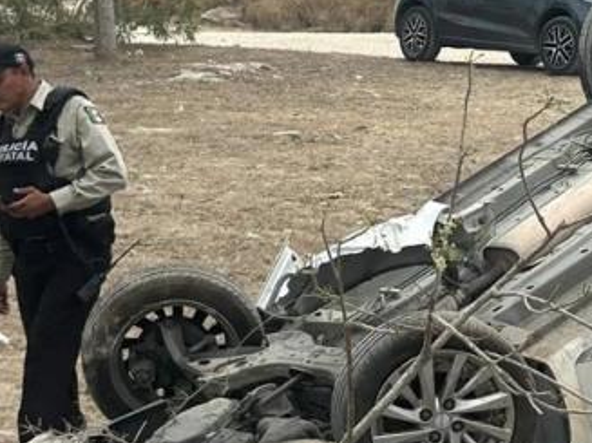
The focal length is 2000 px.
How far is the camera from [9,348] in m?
9.57

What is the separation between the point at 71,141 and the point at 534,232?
2.07m

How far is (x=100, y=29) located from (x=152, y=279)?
1345cm

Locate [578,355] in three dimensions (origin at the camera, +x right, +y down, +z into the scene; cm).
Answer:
(75, 35, 525)

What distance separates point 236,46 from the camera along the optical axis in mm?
21789

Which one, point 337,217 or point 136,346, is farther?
point 337,217

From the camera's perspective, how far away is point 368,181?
13.0 meters

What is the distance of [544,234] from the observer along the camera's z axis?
5728 mm

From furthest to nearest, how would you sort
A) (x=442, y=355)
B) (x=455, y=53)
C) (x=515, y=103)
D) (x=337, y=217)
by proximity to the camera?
(x=455, y=53), (x=515, y=103), (x=337, y=217), (x=442, y=355)

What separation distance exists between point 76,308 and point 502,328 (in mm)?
2259

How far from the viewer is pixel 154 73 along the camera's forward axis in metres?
18.7

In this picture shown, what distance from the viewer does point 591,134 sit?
6769 mm

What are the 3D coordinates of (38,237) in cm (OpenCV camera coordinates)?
(-90, 6, 716)

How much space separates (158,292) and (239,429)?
2.90 feet

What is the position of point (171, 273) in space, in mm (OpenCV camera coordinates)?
(-402, 171, 6545)

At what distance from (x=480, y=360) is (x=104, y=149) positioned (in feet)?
8.89

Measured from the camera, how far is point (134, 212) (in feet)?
40.1

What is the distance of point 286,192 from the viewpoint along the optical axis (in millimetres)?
12630

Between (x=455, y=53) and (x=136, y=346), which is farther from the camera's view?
(x=455, y=53)

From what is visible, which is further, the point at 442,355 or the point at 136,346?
the point at 136,346

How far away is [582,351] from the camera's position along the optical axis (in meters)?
5.26

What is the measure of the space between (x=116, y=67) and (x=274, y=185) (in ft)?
21.2

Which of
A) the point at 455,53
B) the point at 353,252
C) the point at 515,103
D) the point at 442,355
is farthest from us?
the point at 455,53
